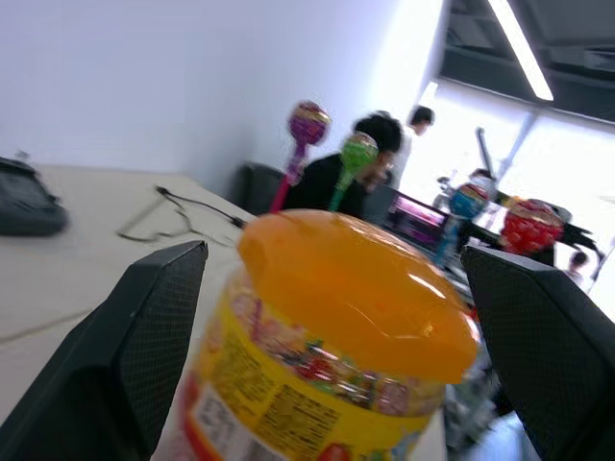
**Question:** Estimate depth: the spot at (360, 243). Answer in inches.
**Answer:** roughly 7.3 in

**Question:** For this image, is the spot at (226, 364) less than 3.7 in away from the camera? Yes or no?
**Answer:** no

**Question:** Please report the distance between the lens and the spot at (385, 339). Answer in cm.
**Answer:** roughly 15.6 cm

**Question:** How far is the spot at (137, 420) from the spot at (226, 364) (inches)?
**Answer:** roughly 4.7 in

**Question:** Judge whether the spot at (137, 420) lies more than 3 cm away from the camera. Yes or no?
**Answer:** yes

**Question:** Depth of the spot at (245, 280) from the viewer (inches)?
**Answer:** roughly 7.5 in

